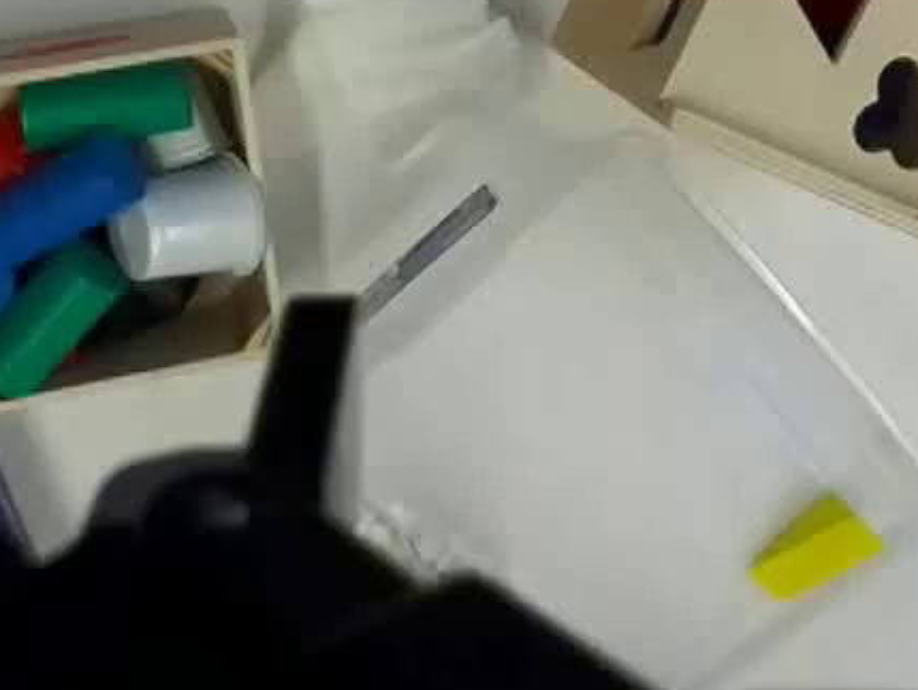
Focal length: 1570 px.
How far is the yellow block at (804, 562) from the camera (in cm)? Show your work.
Real size ≈ 6.3 cm
Endpoints: (770, 597), (856, 511)
Apparent size = √((856 - 770)² + (597 - 511)²) = 122 px
Distance from the camera = focal length · real size / apparent size = 1570 · 6.3 / 122 = 81.1 cm
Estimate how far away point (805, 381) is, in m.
0.78
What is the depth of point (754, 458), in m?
0.79
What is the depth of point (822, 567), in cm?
81.1
